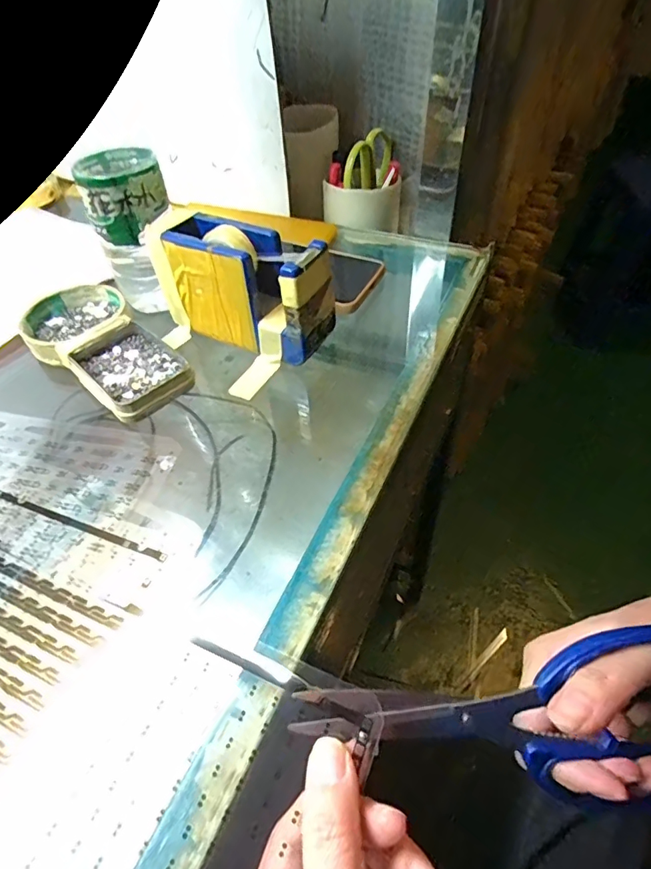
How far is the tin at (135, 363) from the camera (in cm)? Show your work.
Opposite edges: (92, 331), (166, 405)
True size ≈ 7.5 cm
Apparent size = sqrt((166 - 92)^2 + (405 - 331)^2) = 105 px
Focal length ≈ 490 px
Distance = focal length * true size / apparent size = 490 * 7.5 / 105 = 35.0 cm
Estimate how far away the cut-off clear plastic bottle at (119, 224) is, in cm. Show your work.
Opposite edges: (105, 150), (166, 311)
True size ≈ 13.9 cm
Apparent size = sqrt((166 - 105)^2 + (311 - 150)^2) = 172 px
Distance = focal length * true size / apparent size = 490 * 13.9 / 172 = 39.6 cm
